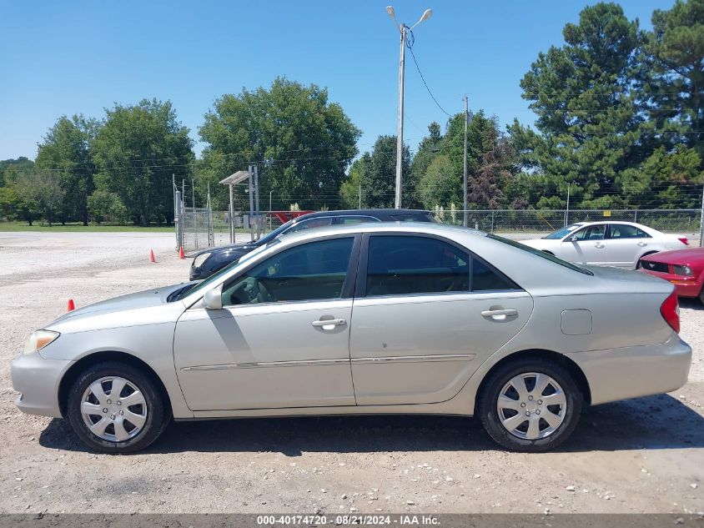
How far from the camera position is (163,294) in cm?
473

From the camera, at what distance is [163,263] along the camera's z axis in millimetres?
19630

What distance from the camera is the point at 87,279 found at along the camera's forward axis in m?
14.9

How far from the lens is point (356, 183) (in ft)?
255

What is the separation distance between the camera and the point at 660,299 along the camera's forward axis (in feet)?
13.3

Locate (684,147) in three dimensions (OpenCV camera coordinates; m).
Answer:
(24.69, -8.68, 40.32)

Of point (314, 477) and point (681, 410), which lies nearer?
point (314, 477)

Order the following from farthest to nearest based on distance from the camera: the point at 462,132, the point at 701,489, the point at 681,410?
the point at 462,132 → the point at 681,410 → the point at 701,489

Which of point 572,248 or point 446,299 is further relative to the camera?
point 572,248

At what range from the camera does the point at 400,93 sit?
22701mm

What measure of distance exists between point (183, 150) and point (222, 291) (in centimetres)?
7949

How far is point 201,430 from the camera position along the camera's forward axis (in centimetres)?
461

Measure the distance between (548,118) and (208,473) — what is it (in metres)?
44.6

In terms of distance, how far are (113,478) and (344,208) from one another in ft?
197

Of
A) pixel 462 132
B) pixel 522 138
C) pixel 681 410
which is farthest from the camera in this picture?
pixel 462 132

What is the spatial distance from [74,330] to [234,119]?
6707 centimetres

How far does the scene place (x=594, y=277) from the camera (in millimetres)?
4225

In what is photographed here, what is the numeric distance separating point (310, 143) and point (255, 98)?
9393 mm

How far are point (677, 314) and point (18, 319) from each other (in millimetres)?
9472

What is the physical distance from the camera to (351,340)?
3.92 m

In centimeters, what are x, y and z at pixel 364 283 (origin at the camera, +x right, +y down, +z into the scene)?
(9, 14, 407)

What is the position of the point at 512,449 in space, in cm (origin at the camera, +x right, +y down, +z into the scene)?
(119, 138, 404)
